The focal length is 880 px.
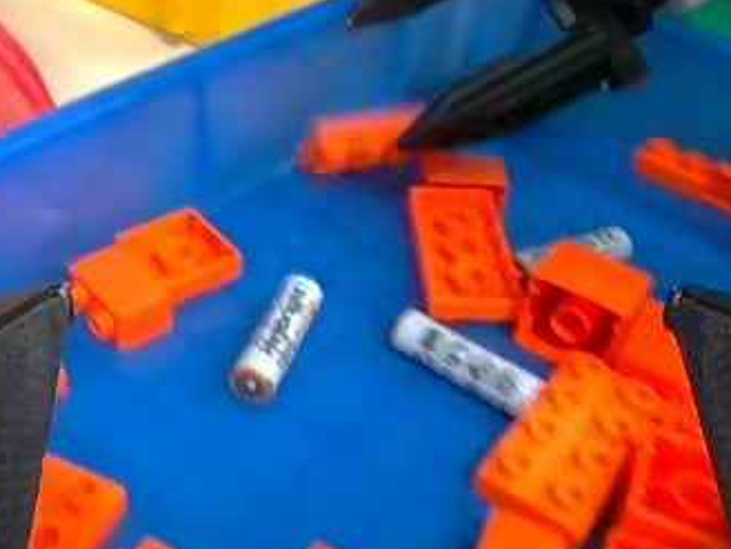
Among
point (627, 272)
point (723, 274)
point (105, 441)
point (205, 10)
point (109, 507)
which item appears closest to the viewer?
point (109, 507)

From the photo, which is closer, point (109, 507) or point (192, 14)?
point (109, 507)

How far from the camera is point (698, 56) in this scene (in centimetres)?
35.2

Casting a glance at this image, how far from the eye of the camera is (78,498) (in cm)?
20.4

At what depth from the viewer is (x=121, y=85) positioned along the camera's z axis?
267 mm

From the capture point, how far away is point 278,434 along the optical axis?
0.812ft

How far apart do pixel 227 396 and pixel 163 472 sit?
3.2cm

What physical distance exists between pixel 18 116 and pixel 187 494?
0.18 m

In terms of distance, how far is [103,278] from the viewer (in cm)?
26.0

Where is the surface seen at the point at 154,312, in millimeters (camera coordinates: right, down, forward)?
(-64, 11, 259)

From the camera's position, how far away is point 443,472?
244 millimetres

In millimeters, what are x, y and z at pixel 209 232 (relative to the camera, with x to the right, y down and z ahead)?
(-51, -14, 280)

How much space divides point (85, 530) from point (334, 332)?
0.10 meters

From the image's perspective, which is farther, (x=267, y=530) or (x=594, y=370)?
(x=594, y=370)

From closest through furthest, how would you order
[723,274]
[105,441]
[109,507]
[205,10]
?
1. [109,507]
2. [105,441]
3. [723,274]
4. [205,10]

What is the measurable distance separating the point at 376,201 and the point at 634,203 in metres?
0.10

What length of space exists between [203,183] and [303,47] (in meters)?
0.06

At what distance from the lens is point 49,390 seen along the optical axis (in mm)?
92

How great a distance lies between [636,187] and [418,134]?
10.1cm

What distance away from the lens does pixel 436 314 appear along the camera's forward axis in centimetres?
28.4

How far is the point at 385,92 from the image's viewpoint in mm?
386

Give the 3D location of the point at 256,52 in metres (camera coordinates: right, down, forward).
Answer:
(-0.038, -0.078, 0.302)
